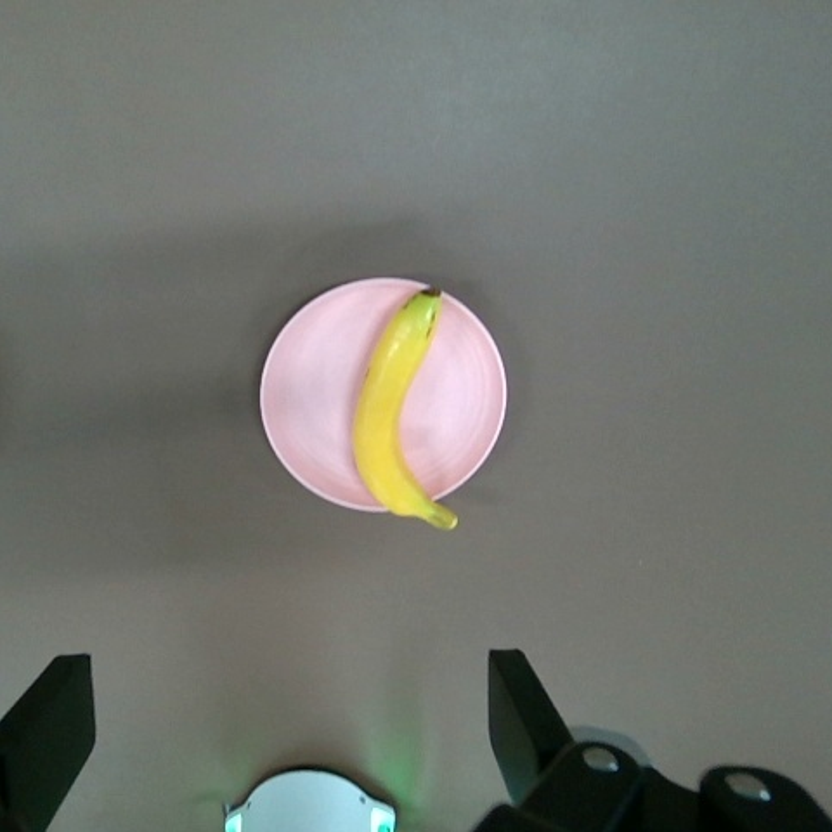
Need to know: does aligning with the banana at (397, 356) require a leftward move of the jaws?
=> no
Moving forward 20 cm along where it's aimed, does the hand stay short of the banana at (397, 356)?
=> yes
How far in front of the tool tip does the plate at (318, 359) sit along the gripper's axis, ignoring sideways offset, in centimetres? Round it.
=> approx. 40 cm
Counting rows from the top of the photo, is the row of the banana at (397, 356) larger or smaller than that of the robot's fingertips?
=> smaller
